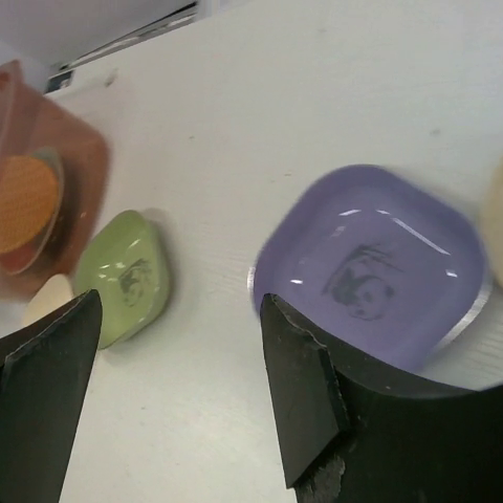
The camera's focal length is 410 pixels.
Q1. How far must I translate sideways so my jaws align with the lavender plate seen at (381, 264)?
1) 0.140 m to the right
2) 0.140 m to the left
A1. 1

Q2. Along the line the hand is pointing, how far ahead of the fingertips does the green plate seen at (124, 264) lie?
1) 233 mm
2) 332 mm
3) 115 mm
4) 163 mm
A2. 1

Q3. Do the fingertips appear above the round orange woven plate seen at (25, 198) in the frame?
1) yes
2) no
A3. 2

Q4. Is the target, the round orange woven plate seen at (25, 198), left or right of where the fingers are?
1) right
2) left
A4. 2

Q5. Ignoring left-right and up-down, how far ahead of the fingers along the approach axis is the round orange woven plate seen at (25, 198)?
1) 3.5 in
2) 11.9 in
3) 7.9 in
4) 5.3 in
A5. 2

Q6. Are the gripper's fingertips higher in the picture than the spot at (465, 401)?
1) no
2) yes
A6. 2

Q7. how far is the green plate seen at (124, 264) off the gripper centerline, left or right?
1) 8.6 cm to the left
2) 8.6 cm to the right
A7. 1

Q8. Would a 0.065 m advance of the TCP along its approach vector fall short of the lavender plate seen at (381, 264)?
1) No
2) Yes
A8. 2

